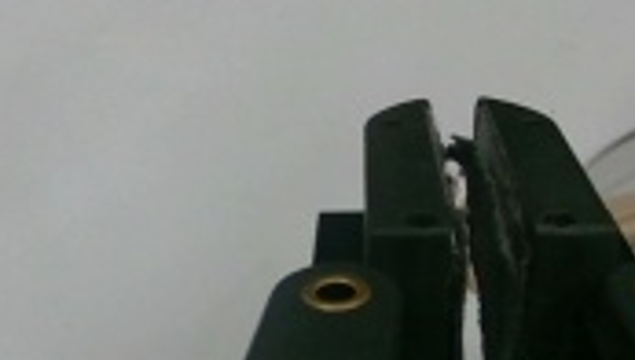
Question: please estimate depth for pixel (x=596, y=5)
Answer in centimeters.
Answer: 36.7 cm.

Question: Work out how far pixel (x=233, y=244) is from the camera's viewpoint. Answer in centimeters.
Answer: 25.8 cm.

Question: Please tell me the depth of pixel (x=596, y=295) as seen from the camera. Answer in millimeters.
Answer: 74 mm.

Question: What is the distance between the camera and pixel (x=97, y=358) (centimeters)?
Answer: 22.7 cm.

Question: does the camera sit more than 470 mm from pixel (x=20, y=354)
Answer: Nope.

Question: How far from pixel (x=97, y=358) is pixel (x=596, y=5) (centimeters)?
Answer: 27.2 cm.

